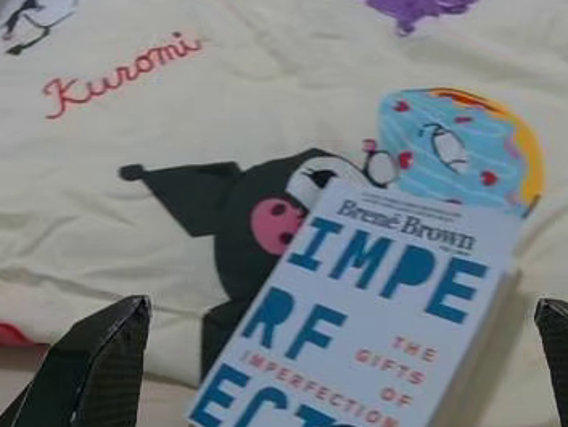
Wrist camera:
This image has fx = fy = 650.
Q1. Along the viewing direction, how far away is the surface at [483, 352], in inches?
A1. About 16.0 inches from the camera.

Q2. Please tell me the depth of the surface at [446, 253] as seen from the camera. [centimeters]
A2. 40.2 centimeters or so.

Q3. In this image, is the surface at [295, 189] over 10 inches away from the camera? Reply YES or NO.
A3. YES

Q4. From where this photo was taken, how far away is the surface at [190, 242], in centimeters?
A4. It's about 44.8 centimeters away.

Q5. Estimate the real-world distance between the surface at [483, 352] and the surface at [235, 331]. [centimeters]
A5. roughly 15.6 centimeters

